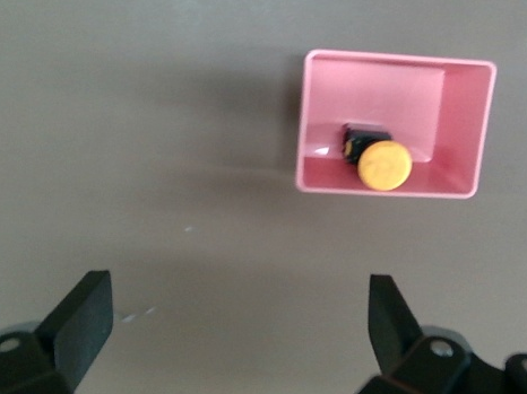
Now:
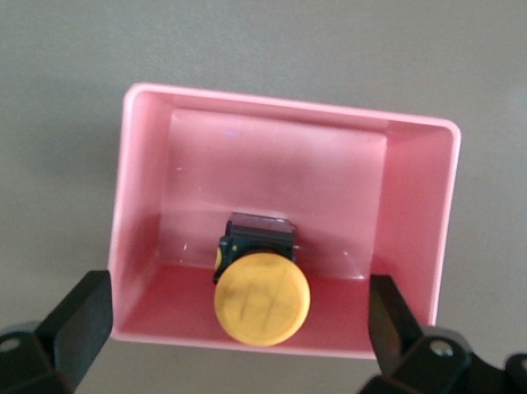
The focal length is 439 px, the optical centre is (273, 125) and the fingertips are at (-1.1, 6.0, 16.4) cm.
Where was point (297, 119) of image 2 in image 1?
[390, 62]
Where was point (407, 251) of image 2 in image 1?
[460, 140]
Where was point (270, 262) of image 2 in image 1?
[390, 145]
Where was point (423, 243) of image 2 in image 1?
[471, 134]
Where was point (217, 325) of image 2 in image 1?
[357, 181]
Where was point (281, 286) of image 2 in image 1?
[396, 157]
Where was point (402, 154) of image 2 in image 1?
[455, 81]
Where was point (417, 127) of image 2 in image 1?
[467, 65]
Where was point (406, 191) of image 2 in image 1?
[458, 105]
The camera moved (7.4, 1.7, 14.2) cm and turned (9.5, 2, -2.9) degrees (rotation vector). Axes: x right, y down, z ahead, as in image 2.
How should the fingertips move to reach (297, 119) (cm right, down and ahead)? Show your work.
In image 1: (390, 62)
Lens distortion: small
With the camera's turn undone = (390, 62) rotated by (-9.5, -2, 2.9) degrees = (374, 141)
Parallax in x = 374 - 297 = 77 px
Pixels from centre = 374 - 273 = 101 px
Depth = (focal length · move right - pixels from centre · move ahead) / parallax = (439 · 7.4 - 101 · 14.2) / 77 = (3248.6 - 1434.2) / 77 = 1814.4 / 77 = 23.6 cm
Right of the camera = (x - centre x) · depth / focal length = (297 - 273) · 23.6 / 439 = 1.3 cm
Down from the camera = (y - centre y) · depth / focal length = (119 - 125) · 23.6 / 439 = -0.3 cm
Offset = (right, down, depth) - fingertips = (1.3, -0.3, 23.6) - (-1.1, 6.0, 16.4) = (2.4, -6.3, 7.2) cm
Between the fingers? no
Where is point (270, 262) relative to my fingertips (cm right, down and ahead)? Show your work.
In image 1: (390, 145)
Lens distortion: small
With the camera's turn undone = (390, 145) rotated by (-9.5, -2, 2.9) degrees = (373, 224)
Parallax in x = 373 - 270 = 103 px
Pixels from centre = 373 - 273 = 100 px
Depth = (focal length · move right - pixels from centre · move ahead) / parallax = (439 · 7.4 - 100 · 14.2) / 103 = (3248.6 - 1420) / 103 = 1828.6 / 103 = 17.8 cm
Right of the camera = (x - centre x) · depth / focal length = (270 - 273) · 17.8 / 439 = -0.1 cm
Down from the camera = (y - centre y) · depth / focal length = (262 - 125) · 17.8 / 439 = 5.6 cm
Offset = (right, down, depth) - fingertips = (-0.1, 5.6, 17.8) - (-1.1, 6.0, 16.4) = (1.0, -0.4, 1.4) cm
Between the fingers? maybe
